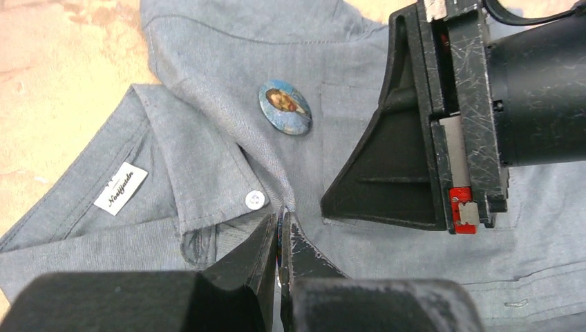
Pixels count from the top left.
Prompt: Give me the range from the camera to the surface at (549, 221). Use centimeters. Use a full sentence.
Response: From the lens, the surface at (549, 221) is about 21.3 centimeters away.

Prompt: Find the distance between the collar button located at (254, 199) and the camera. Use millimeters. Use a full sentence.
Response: Measured from the camera, the collar button located at (254, 199) is 182 millimeters away.

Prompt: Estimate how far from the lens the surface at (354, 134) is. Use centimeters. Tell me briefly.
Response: The surface at (354, 134) sits 21.6 centimeters from the camera.

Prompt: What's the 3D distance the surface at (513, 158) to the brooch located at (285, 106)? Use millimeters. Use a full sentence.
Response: In the real scene, the surface at (513, 158) and the brooch located at (285, 106) are separated by 137 millimeters, point to point.

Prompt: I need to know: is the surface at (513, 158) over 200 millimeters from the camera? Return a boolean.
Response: false

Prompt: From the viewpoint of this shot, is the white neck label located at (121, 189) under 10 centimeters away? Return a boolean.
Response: false

